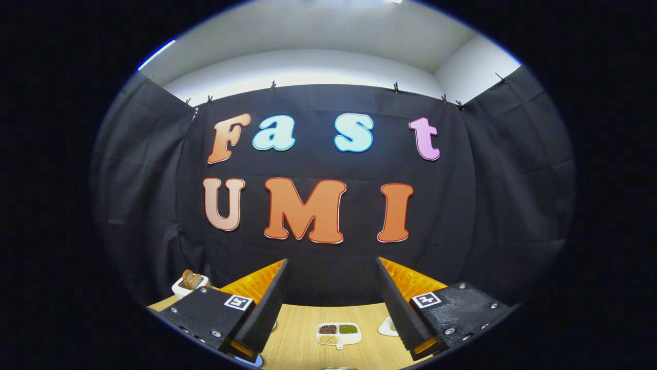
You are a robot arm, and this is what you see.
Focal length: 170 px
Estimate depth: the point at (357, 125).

72.2 cm

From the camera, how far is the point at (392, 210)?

67.8 cm

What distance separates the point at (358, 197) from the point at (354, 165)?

15.4 cm

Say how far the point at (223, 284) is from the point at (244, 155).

86.0 cm

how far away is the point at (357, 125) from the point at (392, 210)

46.6 cm

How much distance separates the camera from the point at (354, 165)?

69.7 cm

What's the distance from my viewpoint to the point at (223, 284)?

68.5 cm

